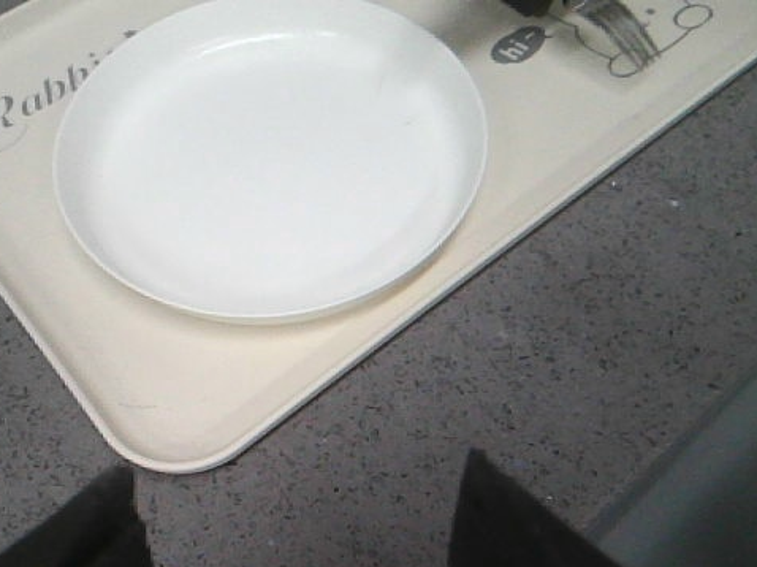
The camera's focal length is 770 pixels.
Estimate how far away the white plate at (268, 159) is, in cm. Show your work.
Real span ~ 18.1 cm
Edge pixels: (54, 160), (483, 160)
Span in the image = 483 - 54 = 429 px
Distance = focal length * real span / span in the image = 770 * 18.1 / 429 = 32.5 cm
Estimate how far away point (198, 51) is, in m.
0.375
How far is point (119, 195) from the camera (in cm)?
34.0
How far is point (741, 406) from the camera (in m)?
0.277
